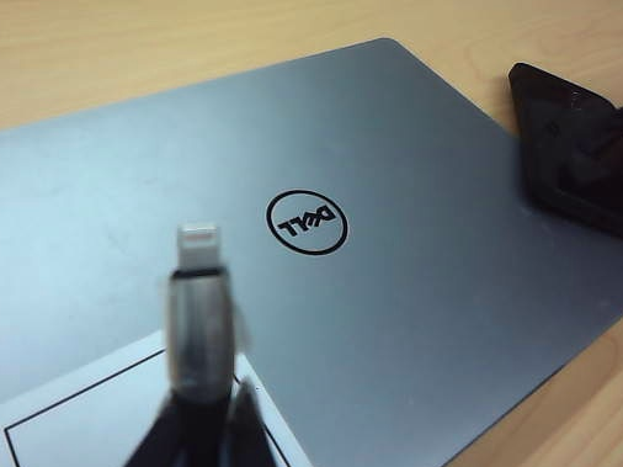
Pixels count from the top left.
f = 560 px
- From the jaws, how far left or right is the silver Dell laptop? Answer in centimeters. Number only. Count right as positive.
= +7.3
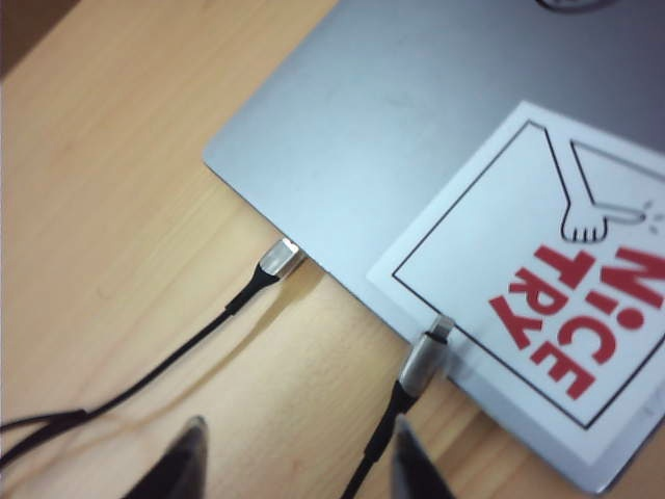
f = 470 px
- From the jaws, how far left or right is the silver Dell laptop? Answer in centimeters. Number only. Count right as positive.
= +2.8
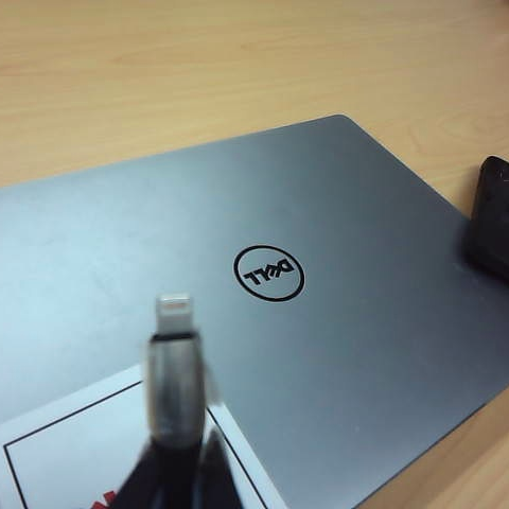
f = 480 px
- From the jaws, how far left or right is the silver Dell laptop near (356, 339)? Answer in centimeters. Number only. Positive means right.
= +7.2
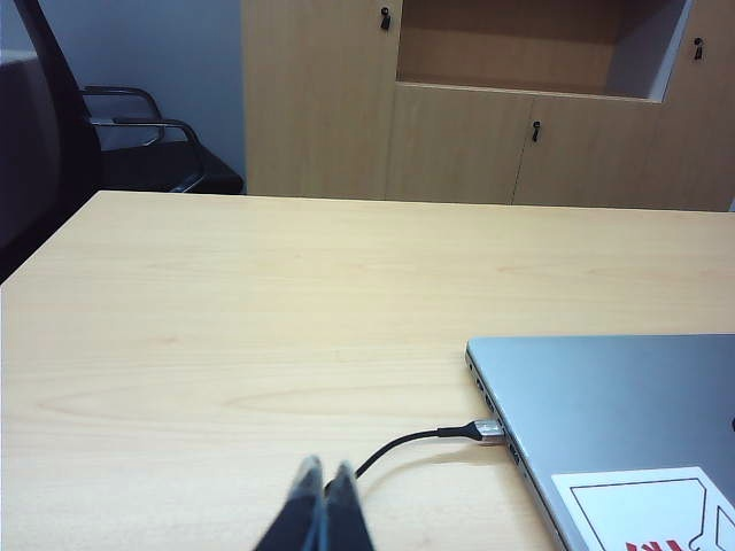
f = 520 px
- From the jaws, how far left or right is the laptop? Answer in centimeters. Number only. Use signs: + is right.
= +15.7
